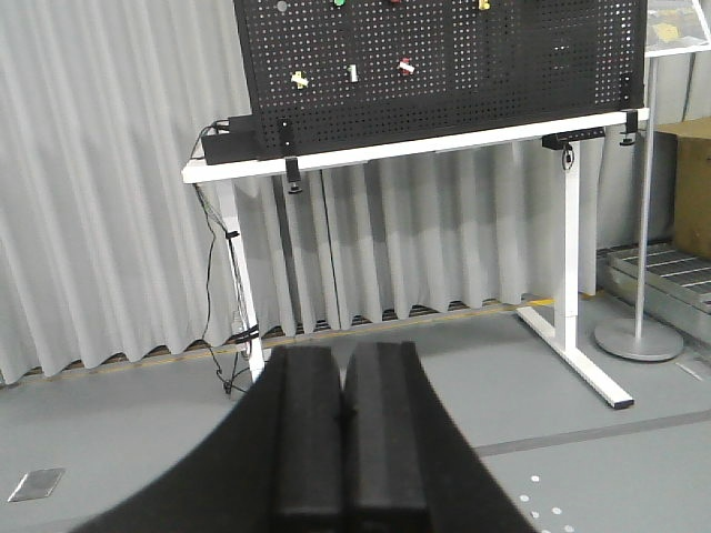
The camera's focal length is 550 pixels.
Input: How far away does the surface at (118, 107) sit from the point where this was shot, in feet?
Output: 6.1 ft
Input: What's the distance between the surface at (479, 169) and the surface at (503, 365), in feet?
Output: 2.4 ft
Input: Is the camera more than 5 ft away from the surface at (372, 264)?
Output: Yep
